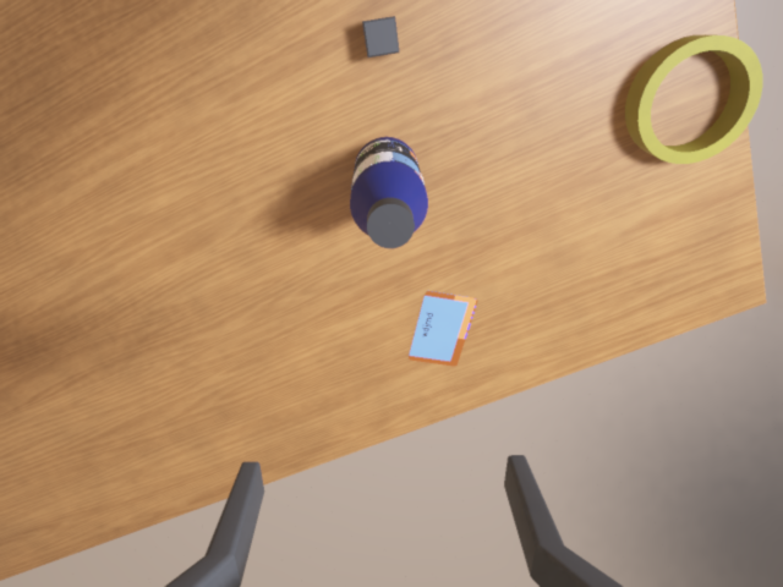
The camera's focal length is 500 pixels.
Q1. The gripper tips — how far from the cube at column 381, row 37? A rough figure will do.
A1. 320 mm

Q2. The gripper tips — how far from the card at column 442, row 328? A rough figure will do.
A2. 367 mm

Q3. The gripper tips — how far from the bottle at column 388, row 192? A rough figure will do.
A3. 209 mm

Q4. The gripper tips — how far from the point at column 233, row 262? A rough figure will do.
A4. 363 mm

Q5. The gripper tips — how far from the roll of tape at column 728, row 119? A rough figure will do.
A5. 429 mm

